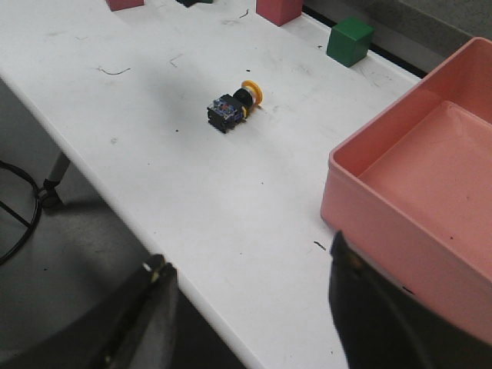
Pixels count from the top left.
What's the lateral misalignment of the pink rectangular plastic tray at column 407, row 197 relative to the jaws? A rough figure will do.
Estimate: 19 cm right.

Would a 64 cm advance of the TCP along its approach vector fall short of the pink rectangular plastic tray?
No.

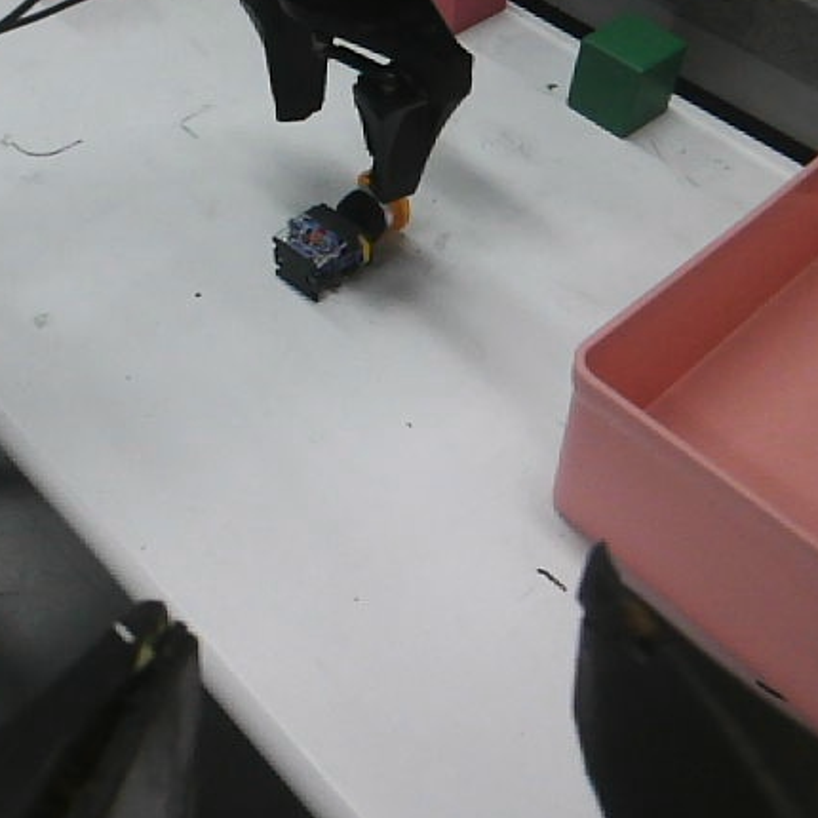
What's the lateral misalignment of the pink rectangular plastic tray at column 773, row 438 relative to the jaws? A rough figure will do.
Estimate: 19 cm right.

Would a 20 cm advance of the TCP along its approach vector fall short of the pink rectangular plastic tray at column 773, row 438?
Yes.

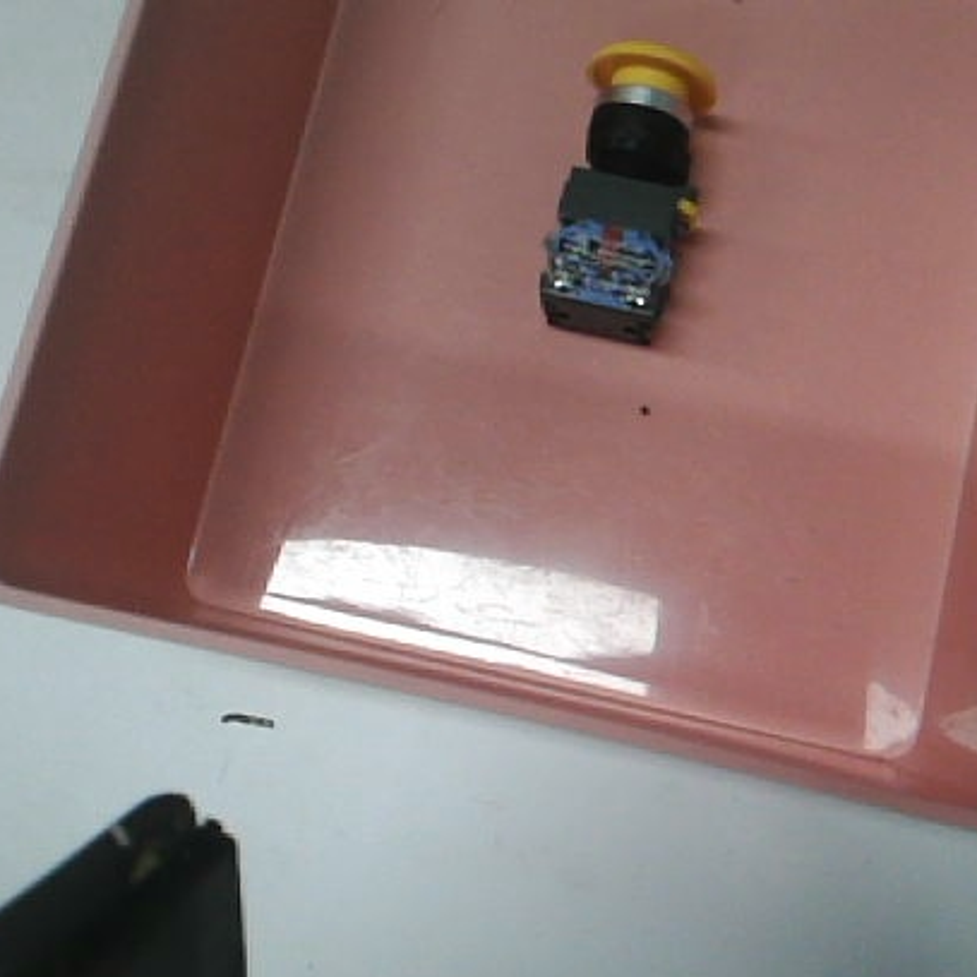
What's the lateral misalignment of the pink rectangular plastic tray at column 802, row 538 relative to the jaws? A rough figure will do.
Estimate: 6 cm right.

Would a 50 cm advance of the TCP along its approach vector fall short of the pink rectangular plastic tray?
No.

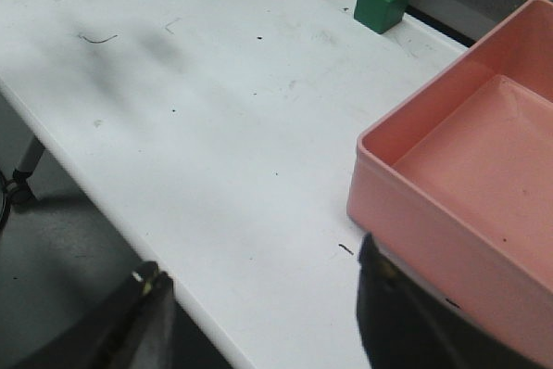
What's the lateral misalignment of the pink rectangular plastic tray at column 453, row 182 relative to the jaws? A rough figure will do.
Estimate: 19 cm right.

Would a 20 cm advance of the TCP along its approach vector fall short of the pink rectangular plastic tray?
Yes.

